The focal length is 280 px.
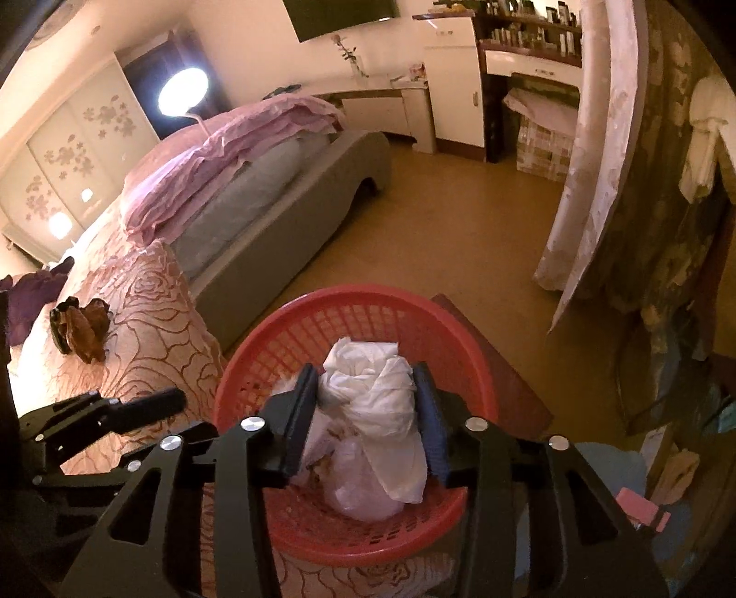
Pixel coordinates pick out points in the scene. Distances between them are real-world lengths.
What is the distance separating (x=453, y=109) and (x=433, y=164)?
32.1 cm

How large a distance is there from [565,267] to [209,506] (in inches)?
32.03

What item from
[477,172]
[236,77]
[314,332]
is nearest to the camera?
[314,332]

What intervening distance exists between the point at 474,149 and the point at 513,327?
0.98 m

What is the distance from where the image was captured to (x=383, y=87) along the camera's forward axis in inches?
47.91

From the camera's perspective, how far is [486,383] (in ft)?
0.51

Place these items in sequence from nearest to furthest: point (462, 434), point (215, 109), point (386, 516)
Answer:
point (462, 434), point (386, 516), point (215, 109)

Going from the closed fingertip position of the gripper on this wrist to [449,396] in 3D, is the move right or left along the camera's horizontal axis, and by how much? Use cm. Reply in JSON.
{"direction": "right", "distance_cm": 2.9}

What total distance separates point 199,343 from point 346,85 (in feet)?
6.14

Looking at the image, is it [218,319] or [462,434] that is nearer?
[462,434]

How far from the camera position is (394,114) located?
1.29 meters

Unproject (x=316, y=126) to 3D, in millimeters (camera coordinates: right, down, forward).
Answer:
(-190, -688, 940)

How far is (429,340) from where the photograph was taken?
205 mm

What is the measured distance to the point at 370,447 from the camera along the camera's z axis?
0.362ft

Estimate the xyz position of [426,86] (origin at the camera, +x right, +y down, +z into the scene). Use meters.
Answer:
(0.297, -1.045, 1.054)

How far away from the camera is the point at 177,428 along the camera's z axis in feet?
0.57

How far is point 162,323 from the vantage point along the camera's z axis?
0.782 ft

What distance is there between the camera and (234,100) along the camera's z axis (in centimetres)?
264.6

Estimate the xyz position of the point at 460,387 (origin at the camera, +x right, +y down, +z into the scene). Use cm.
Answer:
(6.6, 5.8, 18.2)

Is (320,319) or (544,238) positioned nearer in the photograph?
(320,319)

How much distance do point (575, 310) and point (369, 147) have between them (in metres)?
0.97

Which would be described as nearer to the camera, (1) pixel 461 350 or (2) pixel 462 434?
(2) pixel 462 434

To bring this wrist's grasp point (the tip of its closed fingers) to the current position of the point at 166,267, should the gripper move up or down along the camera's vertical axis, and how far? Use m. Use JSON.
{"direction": "up", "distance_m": 0.082}

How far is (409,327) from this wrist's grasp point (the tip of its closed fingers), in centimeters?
9.4

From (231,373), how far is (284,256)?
80.0cm

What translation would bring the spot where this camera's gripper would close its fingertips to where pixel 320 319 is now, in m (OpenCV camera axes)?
(-0.039, -0.023, 0.109)

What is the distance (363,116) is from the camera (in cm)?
142.0
